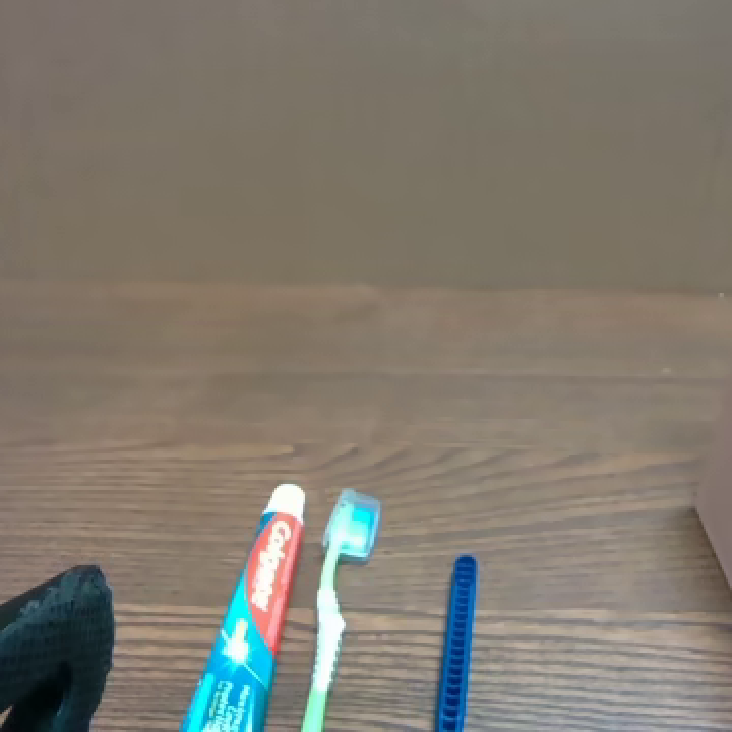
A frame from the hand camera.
Operator: Tell me the gap between the fingertips and the red-and-teal toothpaste tube at (253,619). In centimeters, please. No need to be exact. Answer in a sentence.
Robot: The fingertips are 21 cm from the red-and-teal toothpaste tube at (253,619).
